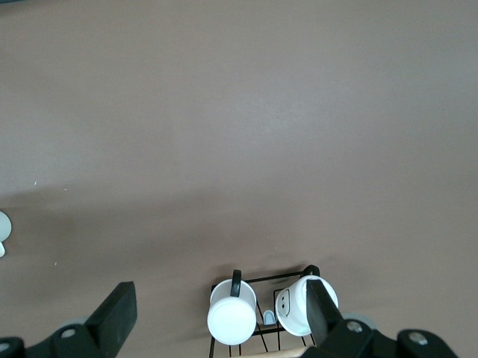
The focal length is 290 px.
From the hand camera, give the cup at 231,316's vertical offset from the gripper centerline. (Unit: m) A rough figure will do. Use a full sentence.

Aligning the fingers with the cup at 231,316, as seen in the wrist camera, takes a vertical move of 0.22m down.

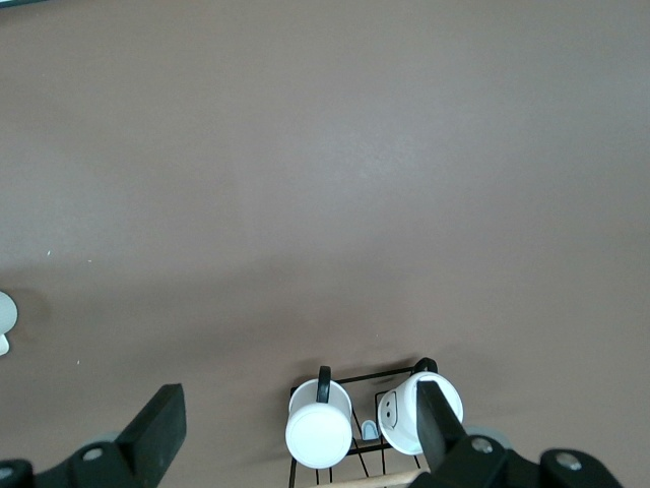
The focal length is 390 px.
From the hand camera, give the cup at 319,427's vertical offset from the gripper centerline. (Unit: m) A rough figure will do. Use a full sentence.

Aligning the fingers with the cup at 319,427, as seen in the wrist camera, takes a vertical move of 0.22m down.

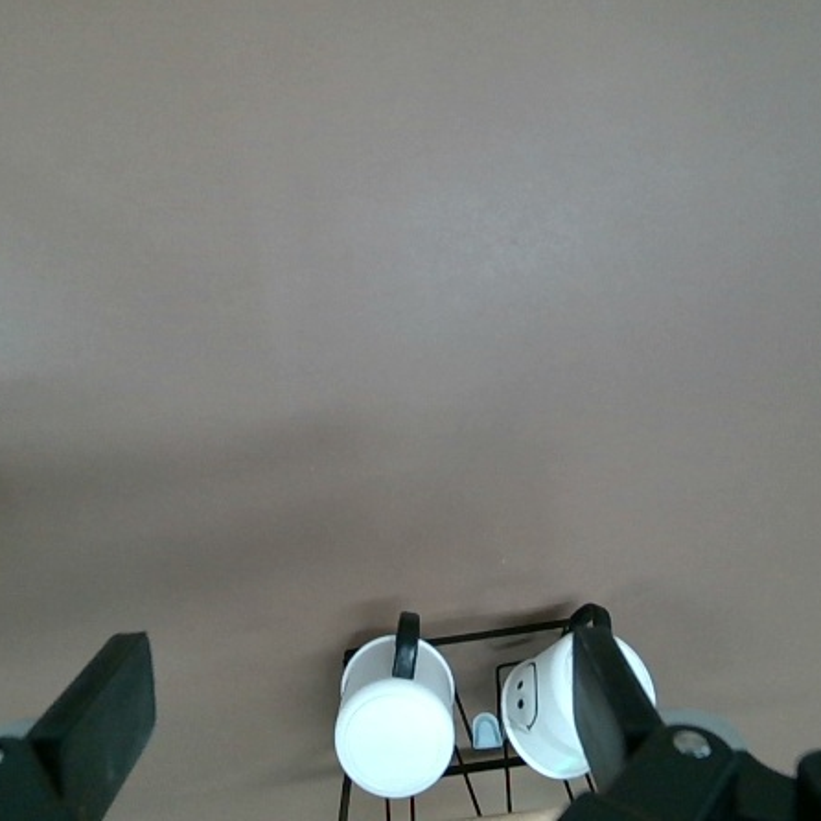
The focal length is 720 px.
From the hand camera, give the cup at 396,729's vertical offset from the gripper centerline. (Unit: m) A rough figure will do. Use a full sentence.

Aligning the fingers with the cup at 396,729, as seen in the wrist camera, takes a vertical move of 0.23m down.

